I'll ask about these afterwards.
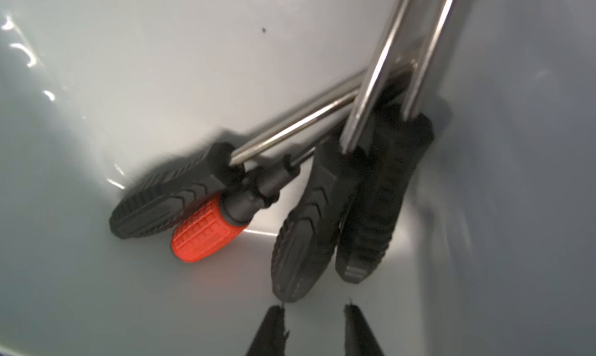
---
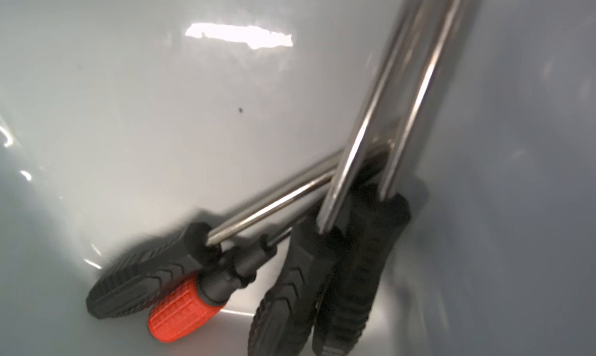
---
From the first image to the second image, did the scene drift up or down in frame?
Down
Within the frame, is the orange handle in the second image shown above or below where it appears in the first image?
Below
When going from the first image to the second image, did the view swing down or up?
Up
